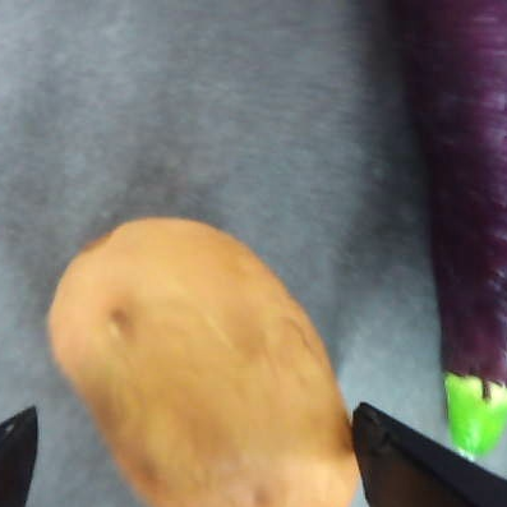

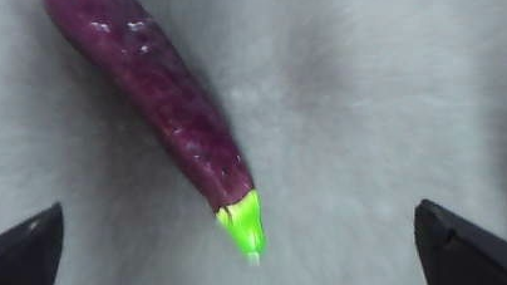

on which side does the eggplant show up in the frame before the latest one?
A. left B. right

B. right

